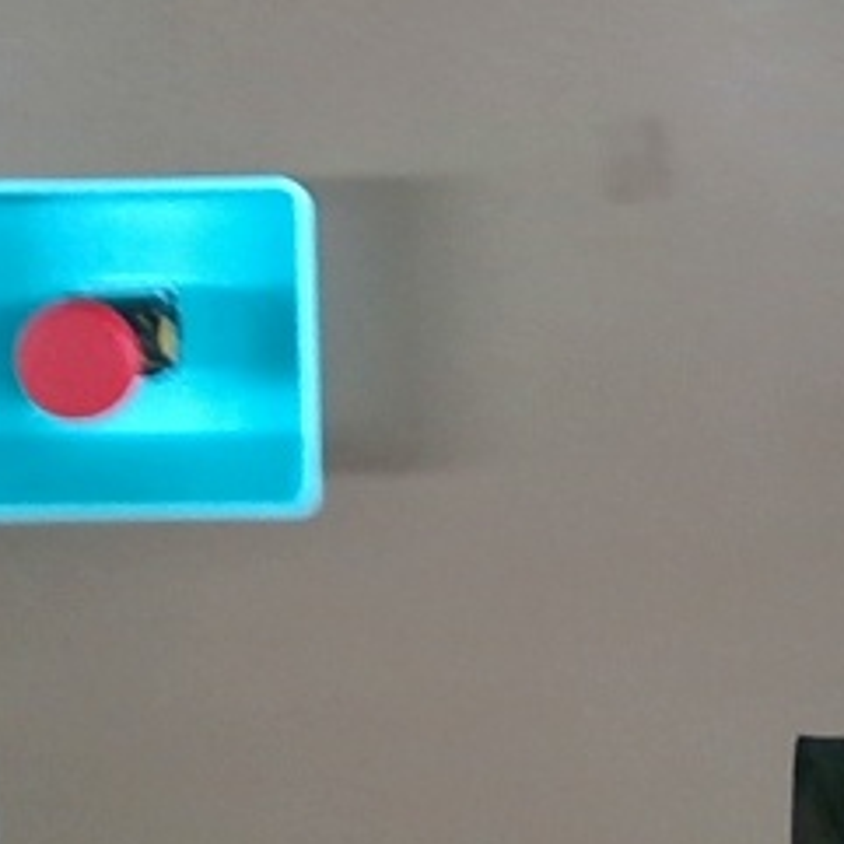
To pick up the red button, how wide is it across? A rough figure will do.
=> 38 mm.
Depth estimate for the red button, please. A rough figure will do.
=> 423 mm.
